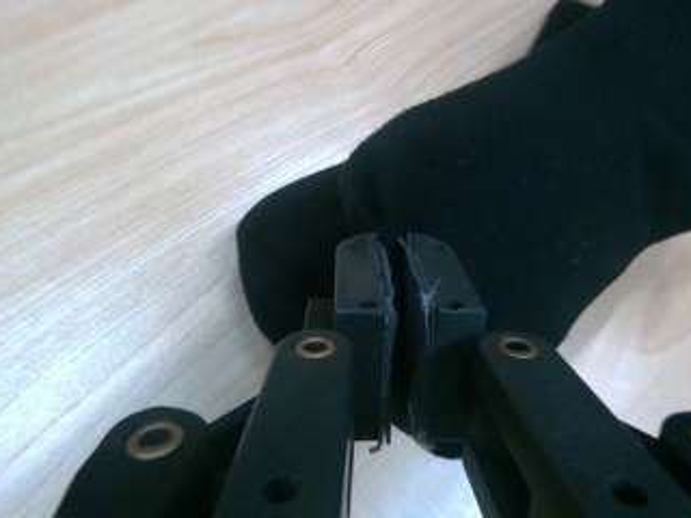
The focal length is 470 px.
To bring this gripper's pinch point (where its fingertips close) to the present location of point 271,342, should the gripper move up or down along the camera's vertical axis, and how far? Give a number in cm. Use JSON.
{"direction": "down", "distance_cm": 2.0}

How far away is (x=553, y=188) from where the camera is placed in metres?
0.14

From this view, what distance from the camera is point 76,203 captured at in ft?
0.55

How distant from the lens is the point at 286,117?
202 mm

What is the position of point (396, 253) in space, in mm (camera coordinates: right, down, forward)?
(11, -1, 102)

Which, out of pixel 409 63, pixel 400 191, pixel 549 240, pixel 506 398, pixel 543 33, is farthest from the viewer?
pixel 543 33

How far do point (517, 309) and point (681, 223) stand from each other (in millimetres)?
95

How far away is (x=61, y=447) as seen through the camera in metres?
0.13

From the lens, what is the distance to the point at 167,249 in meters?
0.17

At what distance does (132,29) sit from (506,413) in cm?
22.7

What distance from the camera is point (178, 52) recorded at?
20.9cm

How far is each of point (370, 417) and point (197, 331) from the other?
0.290 feet

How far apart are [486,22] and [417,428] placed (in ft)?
0.80

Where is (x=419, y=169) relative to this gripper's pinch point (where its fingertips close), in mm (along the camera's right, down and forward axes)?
(9, -30, 2)

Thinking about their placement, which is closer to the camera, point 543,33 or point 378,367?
point 378,367

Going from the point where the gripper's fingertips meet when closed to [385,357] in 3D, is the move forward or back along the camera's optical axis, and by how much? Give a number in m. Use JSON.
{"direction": "back", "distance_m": 0.031}

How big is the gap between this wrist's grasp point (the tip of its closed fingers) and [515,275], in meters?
0.03

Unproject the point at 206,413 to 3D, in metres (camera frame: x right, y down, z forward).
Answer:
(-0.043, 0.047, 0.143)

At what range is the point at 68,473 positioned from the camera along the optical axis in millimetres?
130

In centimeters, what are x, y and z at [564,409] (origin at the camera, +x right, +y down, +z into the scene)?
(2.9, 2.0, 6.1)

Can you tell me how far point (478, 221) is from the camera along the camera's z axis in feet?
0.39

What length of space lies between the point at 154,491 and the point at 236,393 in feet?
0.32

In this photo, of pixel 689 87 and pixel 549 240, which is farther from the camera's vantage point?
pixel 689 87

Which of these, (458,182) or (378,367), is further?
(458,182)

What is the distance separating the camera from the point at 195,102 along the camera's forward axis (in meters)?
0.20

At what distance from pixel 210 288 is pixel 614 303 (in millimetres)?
157

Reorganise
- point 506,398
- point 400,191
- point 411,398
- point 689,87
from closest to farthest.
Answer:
point 506,398
point 411,398
point 400,191
point 689,87
